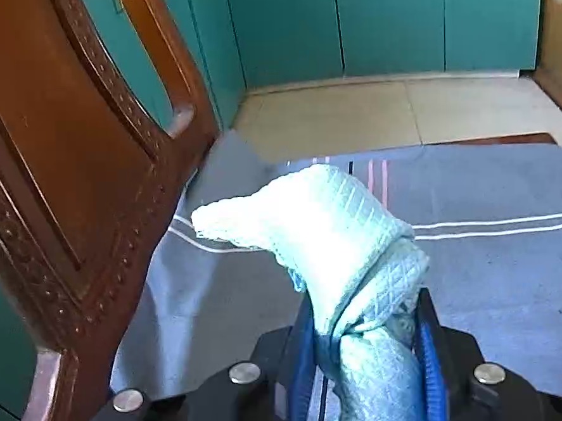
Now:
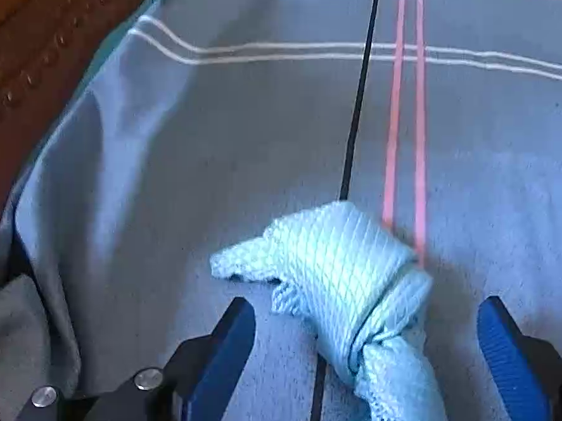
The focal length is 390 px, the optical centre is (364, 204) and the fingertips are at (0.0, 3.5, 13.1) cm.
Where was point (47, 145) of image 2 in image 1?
[127, 331]
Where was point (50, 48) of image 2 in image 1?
[119, 269]
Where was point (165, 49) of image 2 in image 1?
[193, 241]
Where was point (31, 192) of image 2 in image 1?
[117, 360]
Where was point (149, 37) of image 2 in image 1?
[180, 232]
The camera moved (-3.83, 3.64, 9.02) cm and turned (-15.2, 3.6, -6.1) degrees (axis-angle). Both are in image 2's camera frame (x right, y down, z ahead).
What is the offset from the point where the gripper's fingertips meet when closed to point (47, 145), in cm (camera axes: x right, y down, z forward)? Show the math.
Match in image 1: (127, 331)
Lens distortion: too large to triangulate
Estimated depth: about 15.8 cm
Right of the camera: about -17.3 cm
Down from the camera: about -3.2 cm
Offset = (right, down, depth) - fingertips = (-17.3, -3.2, 15.8) - (0.0, 3.5, 13.1) = (-17.3, -6.7, 2.7) cm
Between the fingers? no
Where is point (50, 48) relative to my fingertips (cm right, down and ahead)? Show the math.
Match in image 1: (119, 269)
Lens distortion: too large to triangulate
Estimated depth: about 11.9 cm
Right of the camera: about -13.9 cm
Down from the camera: about -6.9 cm
Offset = (right, down, depth) - fingertips = (-13.9, -6.9, 11.9) - (0.0, 3.5, 13.1) = (-13.9, -10.4, -1.2) cm
Between the fingers? no
